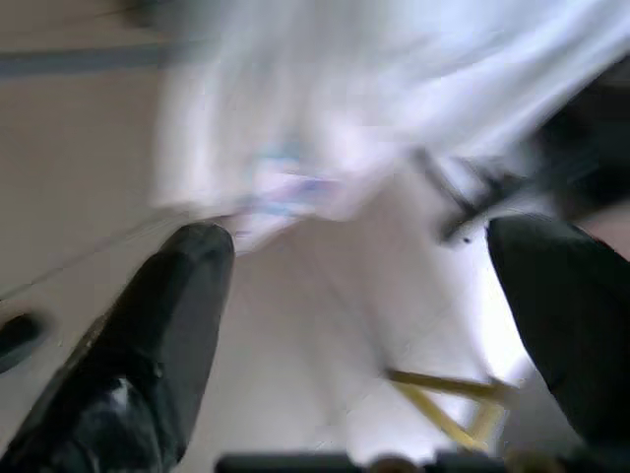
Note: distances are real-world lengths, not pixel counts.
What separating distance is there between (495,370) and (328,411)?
0.430 meters

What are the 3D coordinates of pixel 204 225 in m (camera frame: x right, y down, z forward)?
(-0.025, -0.001, 0.092)

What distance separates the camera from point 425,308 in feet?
3.192

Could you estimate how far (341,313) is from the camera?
3.022 ft

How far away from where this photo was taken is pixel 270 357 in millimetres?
865

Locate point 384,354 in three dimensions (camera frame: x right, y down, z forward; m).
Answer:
(0.165, 0.284, 0.911)

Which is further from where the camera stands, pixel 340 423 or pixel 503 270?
pixel 340 423

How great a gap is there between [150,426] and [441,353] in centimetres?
96.8

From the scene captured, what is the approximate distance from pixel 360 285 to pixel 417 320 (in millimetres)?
165

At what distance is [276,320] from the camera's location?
88.2cm

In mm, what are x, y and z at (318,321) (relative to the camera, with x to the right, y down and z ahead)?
(12, 206, 901)

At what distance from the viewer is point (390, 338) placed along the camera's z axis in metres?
0.925

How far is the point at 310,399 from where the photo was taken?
862mm

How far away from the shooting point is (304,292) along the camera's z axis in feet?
3.008

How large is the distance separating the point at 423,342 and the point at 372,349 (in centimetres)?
13.1

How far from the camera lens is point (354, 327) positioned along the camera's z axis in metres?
0.917

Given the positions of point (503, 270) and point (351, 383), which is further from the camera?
point (351, 383)

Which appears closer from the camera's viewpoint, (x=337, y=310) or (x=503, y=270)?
(x=503, y=270)

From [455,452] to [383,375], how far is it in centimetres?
89.1

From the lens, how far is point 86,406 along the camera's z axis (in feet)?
0.208

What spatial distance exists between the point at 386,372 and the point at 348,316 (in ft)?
0.499
